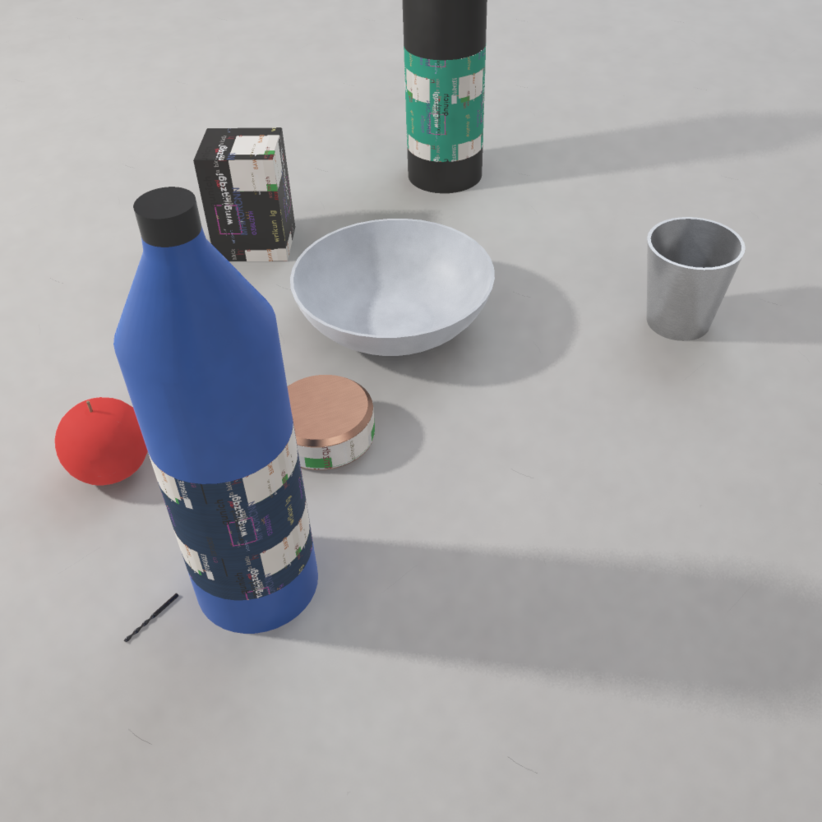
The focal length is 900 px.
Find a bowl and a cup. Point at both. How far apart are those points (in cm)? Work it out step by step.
Bowl: pixel (392, 285), depth ≈ 89.9 cm
Cup: pixel (685, 288), depth ≈ 78.5 cm
Gap in the image plane ≈ 25.8 cm
Depth gap = 89.9 - 78.5 = 11.4 cm
Total distance = sqrt(gap in the image plane^2 + depth gap^2) = sqrt(25.8^2 + 11.4^2) = 28.2 cm
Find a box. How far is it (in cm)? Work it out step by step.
Location: (246, 193)
Edges: (235, 128), (253, 260)
Apparent span = sqrt((253 - 235)^2 + (260 - 128)^2) = 133 px
Physical span ≈ 13.2 cm
Distance from the camera = focal length * physical span / apparent span = 900 * 13.2 / 133 = 89.3 cm
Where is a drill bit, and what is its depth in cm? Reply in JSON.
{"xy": [152, 616], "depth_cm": 63.0}
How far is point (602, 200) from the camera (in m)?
1.018
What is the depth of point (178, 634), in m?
0.621
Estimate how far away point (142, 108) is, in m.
1.220
